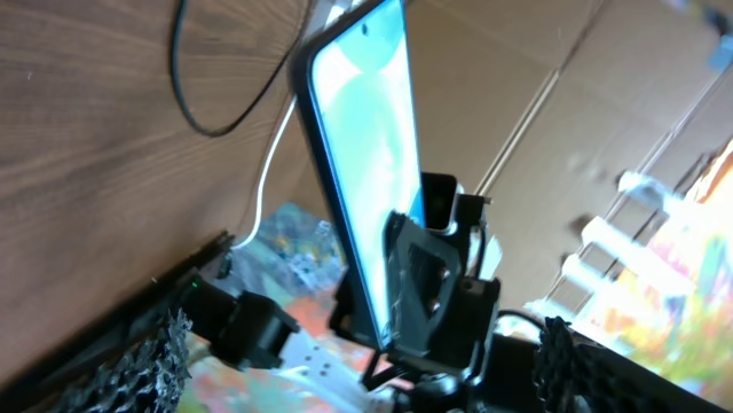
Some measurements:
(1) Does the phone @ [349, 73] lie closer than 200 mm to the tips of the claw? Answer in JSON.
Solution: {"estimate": true}
